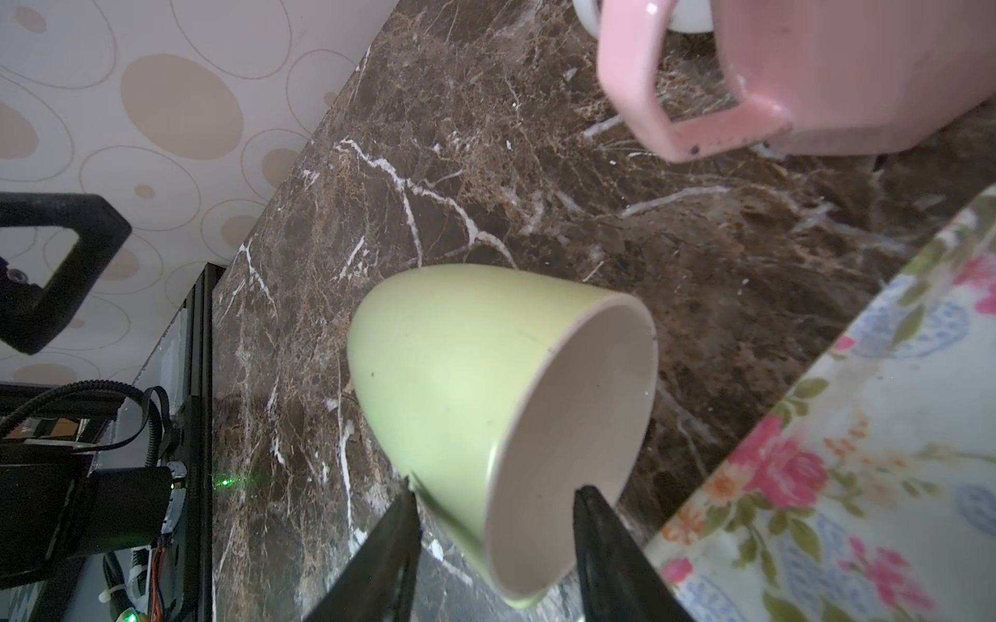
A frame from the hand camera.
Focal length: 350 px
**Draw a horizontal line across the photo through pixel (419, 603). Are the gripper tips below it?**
No.

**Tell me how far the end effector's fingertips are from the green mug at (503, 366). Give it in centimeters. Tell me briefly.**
The distance separating the green mug at (503, 366) from the fingertips is 4.3 centimeters.

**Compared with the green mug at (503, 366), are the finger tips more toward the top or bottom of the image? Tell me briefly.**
The finger tips are closer to the bottom edge than the green mug at (503, 366).

